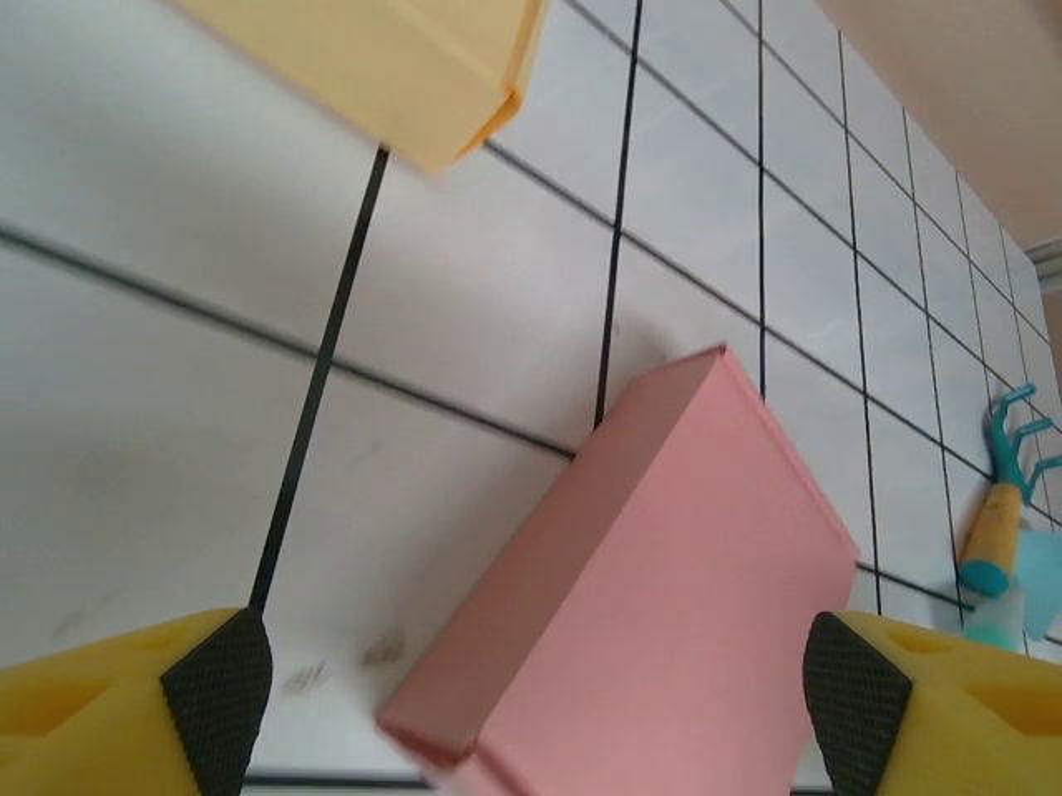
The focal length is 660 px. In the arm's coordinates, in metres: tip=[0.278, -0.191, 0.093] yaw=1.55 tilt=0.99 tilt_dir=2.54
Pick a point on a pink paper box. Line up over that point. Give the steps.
Pink paper box: pixel (621, 655)
Going straight down, the gripper lands at: (306, 627)
Error right in the picture: about 0.066 m
Error up in the picture: about -0.007 m
Picture right, in the arm's axes = (cos(yaw), sin(yaw)) = (cos(1.55), sin(1.55)) = (0.021, 1.000)
Picture up, in the arm's axes = (-sin(yaw), cos(yaw)) = (-1.000, 0.021)
Move = error right * picture right + error up * picture up = 0.066 * (0.021, 1.000) + (-0.007) * (-1.000, 0.021) = (0.008, 0.066) m
New position = tip + move = (0.278, -0.191) + (0.008, 0.066) = (0.286, -0.125) m
Distance to move = sqrt(0.008^2 + 0.066^2) = 0.066 m
Lined up to begin with (within 0.02 m)? 0.066 >= 0.02, so no
